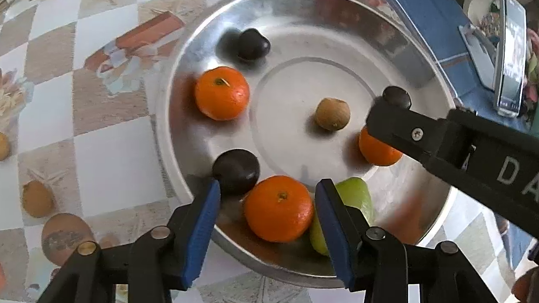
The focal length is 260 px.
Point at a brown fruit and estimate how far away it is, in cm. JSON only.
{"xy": [333, 113], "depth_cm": 17.5}
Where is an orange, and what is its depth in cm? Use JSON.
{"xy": [277, 206], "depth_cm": 13.3}
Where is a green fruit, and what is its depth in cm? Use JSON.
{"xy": [354, 192], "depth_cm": 14.5}
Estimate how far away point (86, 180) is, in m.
0.15
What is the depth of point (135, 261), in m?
0.06
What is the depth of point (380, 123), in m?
0.12
